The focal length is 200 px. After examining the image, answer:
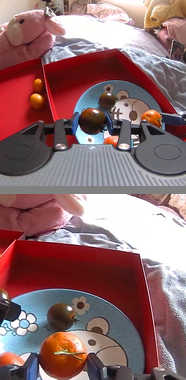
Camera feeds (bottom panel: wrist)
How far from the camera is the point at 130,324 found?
0.845 feet

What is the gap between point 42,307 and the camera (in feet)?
0.942

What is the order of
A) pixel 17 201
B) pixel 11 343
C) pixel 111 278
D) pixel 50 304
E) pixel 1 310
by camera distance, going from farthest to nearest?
pixel 17 201
pixel 111 278
pixel 50 304
pixel 11 343
pixel 1 310

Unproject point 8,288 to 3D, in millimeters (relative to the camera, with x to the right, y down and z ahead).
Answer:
(-137, 0, 316)

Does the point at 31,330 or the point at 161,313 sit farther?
the point at 161,313

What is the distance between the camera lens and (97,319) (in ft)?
0.938

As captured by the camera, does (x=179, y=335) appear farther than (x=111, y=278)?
No

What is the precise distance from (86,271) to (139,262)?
95 mm

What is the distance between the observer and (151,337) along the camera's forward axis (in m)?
0.216

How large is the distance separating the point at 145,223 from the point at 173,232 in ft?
0.422

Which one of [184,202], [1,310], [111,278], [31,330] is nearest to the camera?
[1,310]

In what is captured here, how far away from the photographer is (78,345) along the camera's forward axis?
0.135m

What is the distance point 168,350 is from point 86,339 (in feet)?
0.399

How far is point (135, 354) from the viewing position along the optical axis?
229 mm

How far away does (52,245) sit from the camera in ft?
1.174

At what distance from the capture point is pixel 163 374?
0.085 m

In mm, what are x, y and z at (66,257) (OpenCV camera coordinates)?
(-48, -55, 366)

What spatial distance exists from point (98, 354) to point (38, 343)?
0.260 feet

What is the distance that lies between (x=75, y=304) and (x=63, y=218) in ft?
1.056

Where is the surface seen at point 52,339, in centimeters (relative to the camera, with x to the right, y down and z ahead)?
(-2.8, 3.6, 13.6)

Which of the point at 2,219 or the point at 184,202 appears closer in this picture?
the point at 2,219

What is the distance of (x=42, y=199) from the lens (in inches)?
18.67
